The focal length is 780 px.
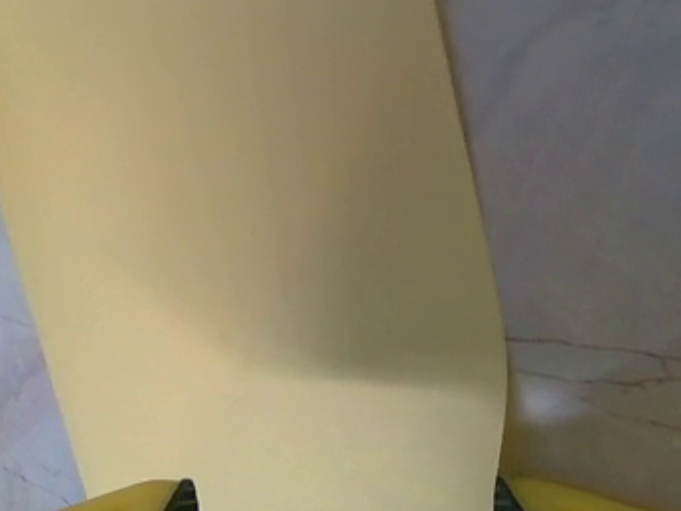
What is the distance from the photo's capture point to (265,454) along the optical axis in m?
0.128

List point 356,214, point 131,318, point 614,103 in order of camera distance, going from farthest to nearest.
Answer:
point 131,318 → point 356,214 → point 614,103

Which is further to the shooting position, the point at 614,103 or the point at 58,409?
the point at 58,409

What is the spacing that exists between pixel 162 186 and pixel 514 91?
0.192 feet

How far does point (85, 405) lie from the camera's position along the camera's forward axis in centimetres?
16.4

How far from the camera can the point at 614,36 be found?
64mm

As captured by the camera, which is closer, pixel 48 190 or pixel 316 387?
pixel 316 387

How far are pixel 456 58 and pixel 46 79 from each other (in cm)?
7.3

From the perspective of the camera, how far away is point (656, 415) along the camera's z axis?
78 millimetres

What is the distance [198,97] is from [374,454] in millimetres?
54

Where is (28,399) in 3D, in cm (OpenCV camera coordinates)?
(-7.4, 3.4, 18.4)

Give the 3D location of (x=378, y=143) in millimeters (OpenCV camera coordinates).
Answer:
(4, -12, 84)

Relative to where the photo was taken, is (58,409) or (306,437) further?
(58,409)

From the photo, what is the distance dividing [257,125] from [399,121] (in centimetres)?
2.1

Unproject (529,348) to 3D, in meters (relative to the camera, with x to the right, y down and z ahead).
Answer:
(0.020, 0.010, 0.084)

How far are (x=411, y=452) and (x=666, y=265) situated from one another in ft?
0.153

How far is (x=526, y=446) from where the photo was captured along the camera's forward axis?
0.091 m

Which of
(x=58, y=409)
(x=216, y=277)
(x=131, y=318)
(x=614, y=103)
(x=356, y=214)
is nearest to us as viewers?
(x=614, y=103)

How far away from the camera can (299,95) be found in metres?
0.088

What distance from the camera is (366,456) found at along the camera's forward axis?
0.111m

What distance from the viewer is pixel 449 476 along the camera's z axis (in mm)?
102

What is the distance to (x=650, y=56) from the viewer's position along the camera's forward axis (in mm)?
63

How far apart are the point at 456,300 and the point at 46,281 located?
0.307ft
